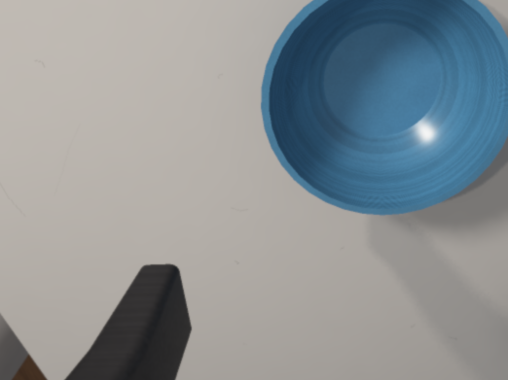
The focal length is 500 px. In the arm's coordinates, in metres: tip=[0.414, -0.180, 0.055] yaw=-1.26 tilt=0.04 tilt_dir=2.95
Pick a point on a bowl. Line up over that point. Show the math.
Bowl: at (389, 92)
Where the gripper would land: (355, 109)
Error right in the picture ≈ 0.014 m
Error up in the picture ≈ 0.008 m
Picture right, in the arm's axes = (cos(yaw), sin(yaw)) = (cos(-1.26), sin(-1.26)) = (0.306, -0.952)
Picture up, in the arm's axes = (-sin(yaw), cos(yaw)) = (0.952, 0.306)
Move = error right * picture right + error up * picture up = 0.014 * (0.306, -0.952) + 0.008 * (0.952, 0.306) = (0.012, -0.011) m
Target = tip + move = (0.414, -0.180) + (0.012, -0.011) = (0.426, -0.191) m
Distance to move = sqrt(0.012^2 + (-0.011)^2) = 0.016 m
Already lined up (within 0.02 m)? 0.016 < 0.02, so yes
